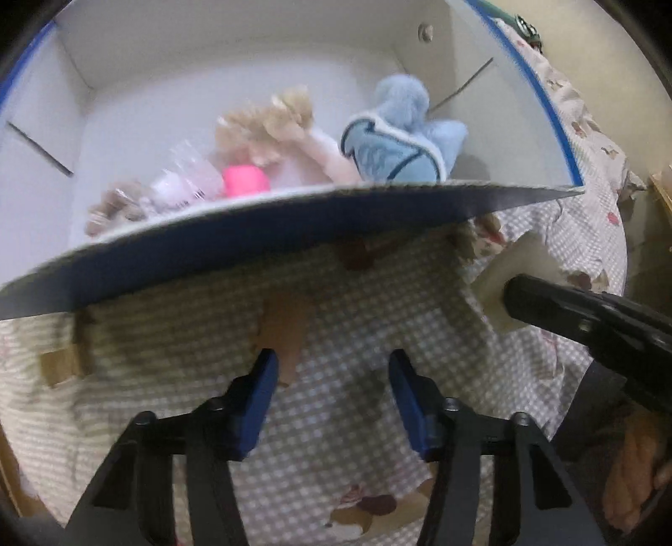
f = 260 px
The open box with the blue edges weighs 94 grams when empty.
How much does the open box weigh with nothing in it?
The box weighs 94 grams when empty.
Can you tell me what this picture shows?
A robot gripper is over a checked cloth with a few small blocks on it, next to an open white box with blue edges that holds a light blue plush and other small items.
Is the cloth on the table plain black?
No, it's checked.
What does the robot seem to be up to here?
Picking up small blocks, perhaps to box them
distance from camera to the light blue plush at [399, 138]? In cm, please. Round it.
11
